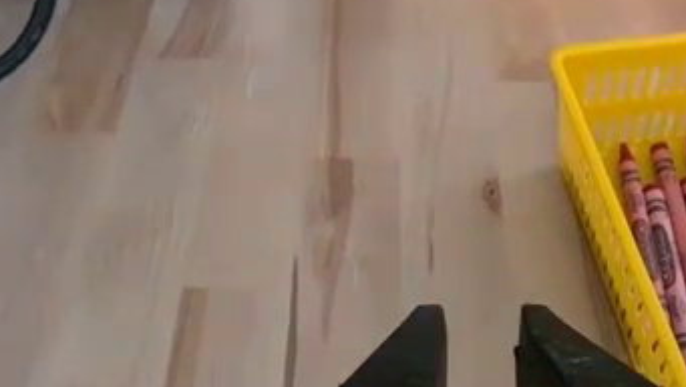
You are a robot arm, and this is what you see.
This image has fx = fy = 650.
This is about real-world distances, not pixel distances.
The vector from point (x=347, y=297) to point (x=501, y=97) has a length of 12.8 cm.
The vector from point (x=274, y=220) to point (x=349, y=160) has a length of 4.4 cm.
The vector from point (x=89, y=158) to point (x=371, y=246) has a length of 13.6 cm.
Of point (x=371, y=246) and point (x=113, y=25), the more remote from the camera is point (x=113, y=25).
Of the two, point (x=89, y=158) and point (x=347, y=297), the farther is point (x=89, y=158).
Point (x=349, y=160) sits 29.9 cm from the camera.
